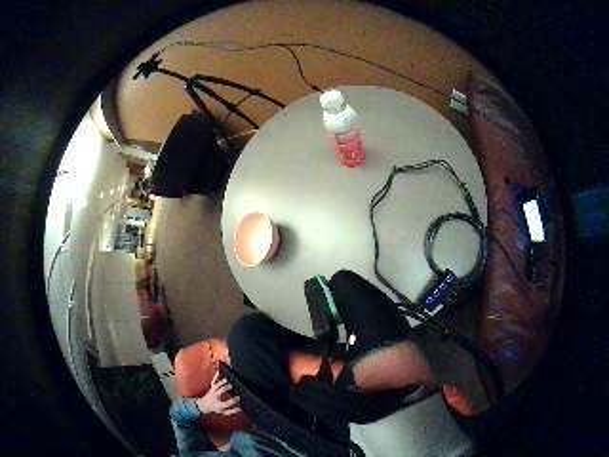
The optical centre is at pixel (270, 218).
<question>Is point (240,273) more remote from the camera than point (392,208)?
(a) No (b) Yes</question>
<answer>b</answer>
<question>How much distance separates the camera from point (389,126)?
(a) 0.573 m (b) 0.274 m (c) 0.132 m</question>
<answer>b</answer>
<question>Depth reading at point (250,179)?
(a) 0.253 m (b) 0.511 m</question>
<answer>b</answer>
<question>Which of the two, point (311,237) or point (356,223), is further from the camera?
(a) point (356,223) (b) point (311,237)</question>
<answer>b</answer>
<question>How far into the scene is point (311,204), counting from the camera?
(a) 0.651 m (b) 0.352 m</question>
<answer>b</answer>
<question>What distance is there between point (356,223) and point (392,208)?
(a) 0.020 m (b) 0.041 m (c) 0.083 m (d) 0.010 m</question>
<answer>c</answer>
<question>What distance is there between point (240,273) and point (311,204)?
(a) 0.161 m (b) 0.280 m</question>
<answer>b</answer>
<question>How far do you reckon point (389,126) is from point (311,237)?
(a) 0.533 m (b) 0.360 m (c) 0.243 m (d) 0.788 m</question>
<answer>b</answer>
